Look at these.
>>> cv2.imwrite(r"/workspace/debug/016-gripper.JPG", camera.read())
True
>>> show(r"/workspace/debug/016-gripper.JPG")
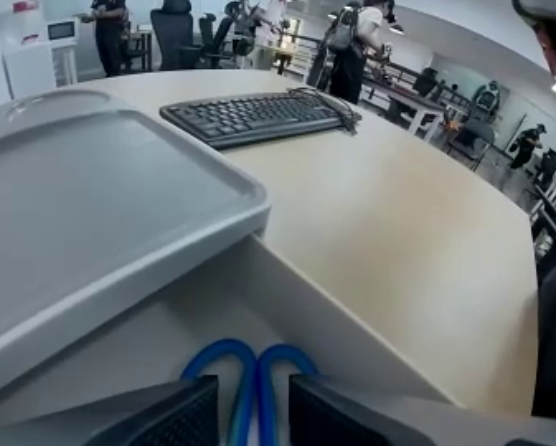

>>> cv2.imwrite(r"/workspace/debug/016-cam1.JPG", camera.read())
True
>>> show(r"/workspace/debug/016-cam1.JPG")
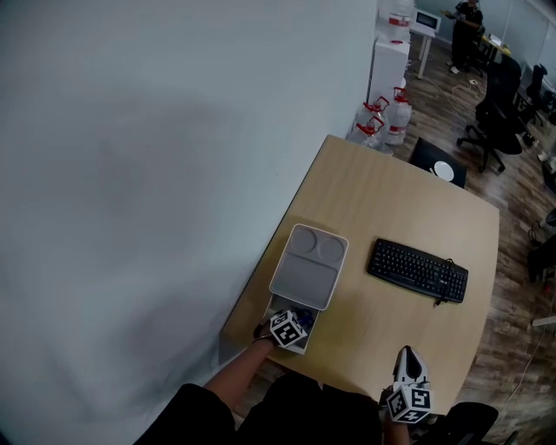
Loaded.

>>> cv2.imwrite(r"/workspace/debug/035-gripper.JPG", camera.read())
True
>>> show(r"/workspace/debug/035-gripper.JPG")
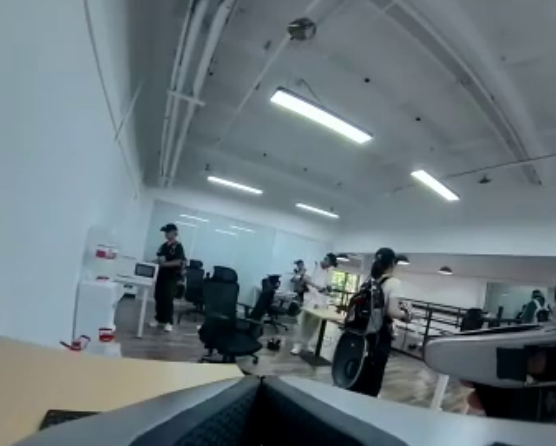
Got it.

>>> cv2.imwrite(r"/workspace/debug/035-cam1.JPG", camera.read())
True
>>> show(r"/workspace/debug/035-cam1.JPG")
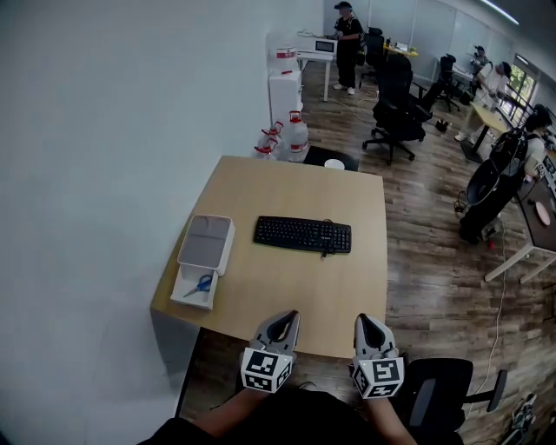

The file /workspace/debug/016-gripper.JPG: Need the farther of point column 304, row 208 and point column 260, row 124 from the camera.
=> I'd go with point column 260, row 124.
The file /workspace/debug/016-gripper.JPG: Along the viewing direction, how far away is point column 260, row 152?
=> Approximately 32.0 centimeters.
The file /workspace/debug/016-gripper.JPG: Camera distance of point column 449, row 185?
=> Somewhere near 42.8 centimeters.
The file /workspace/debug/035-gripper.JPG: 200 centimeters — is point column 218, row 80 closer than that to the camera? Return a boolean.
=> False
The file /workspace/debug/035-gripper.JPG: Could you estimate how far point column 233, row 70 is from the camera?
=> Depth: 301.6 centimeters.
